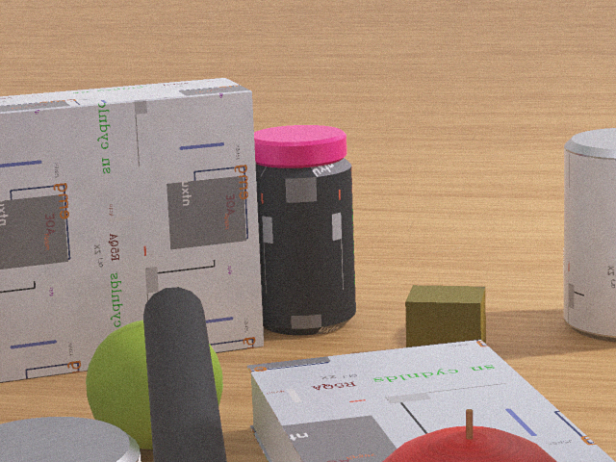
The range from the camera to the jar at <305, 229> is 87.2 centimeters.
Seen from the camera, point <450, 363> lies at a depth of 73.9 centimeters.
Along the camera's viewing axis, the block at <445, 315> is 82.4 centimeters out.
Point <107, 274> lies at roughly 83.7 centimeters from the camera.
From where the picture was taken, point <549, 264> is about 102.2 centimeters away.
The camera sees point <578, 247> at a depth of 86.0 centimeters.
